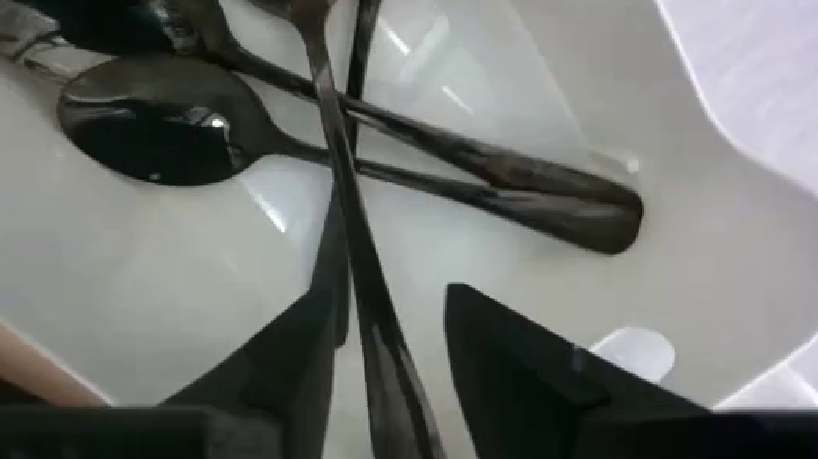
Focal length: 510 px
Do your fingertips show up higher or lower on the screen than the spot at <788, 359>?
Higher.
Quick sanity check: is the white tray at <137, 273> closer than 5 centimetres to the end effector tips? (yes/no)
No.
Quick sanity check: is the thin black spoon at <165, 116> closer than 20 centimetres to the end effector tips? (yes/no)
Yes.
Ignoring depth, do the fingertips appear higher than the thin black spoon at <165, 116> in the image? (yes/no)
No.
